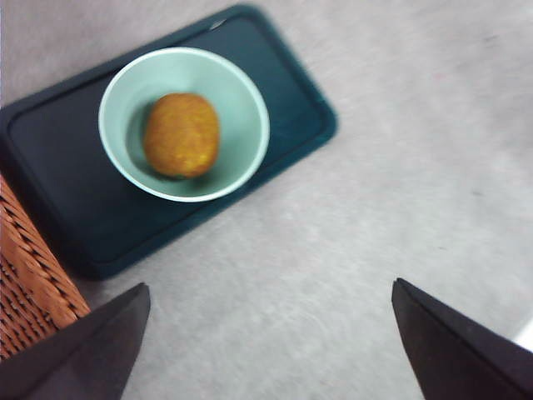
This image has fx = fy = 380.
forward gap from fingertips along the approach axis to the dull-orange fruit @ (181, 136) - 18.4 cm
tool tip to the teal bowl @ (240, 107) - 22.3 cm
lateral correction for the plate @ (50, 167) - left
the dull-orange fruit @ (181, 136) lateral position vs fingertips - left: 7.1 cm
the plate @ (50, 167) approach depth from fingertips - 18.9 cm
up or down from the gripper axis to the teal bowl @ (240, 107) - up
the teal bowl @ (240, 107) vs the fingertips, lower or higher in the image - higher
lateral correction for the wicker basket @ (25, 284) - left
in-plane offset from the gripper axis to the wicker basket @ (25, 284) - left: 17.8 cm, down: 8.0 cm
